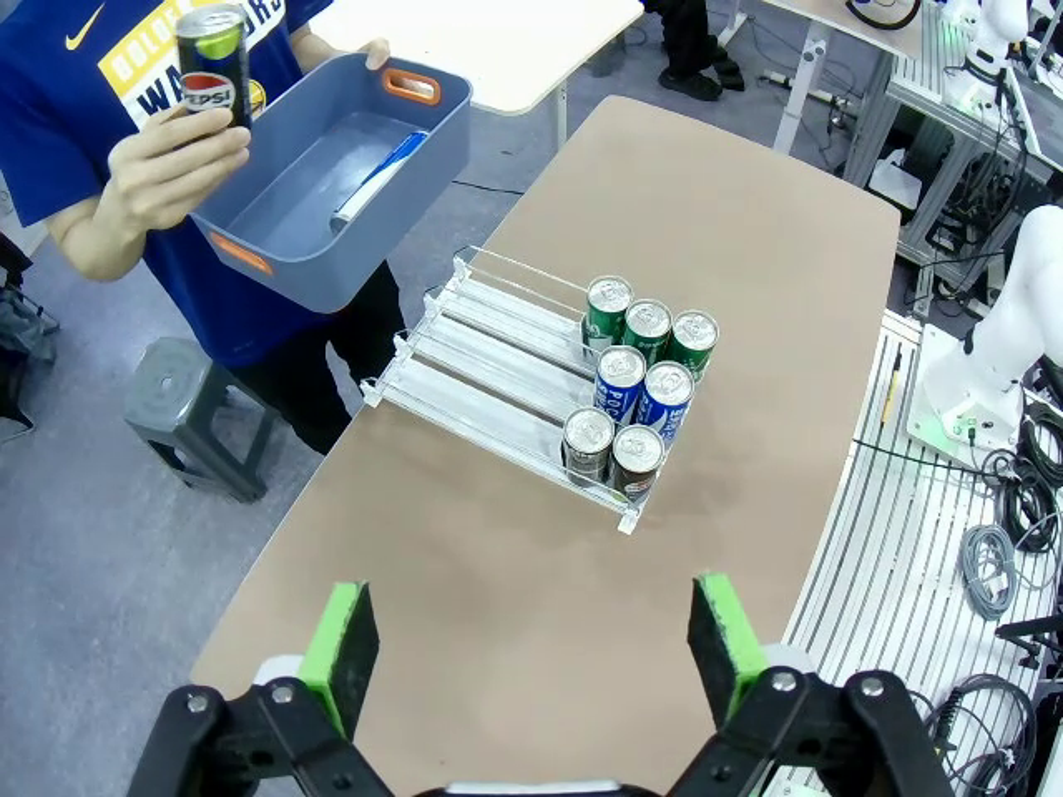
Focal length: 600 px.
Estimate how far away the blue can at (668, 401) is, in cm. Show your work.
Physical span: about 5.1 cm
Edges: (641, 393), (687, 408)
Span in the image = sqrt((687 - 641)^2 + (408 - 393)^2) = 48 px
Depth = focal length * physical span / span in the image = 600 * 5.1 / 48 = 63.8 cm
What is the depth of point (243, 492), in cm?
157.2
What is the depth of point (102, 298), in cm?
200.6
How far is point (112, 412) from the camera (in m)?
1.77
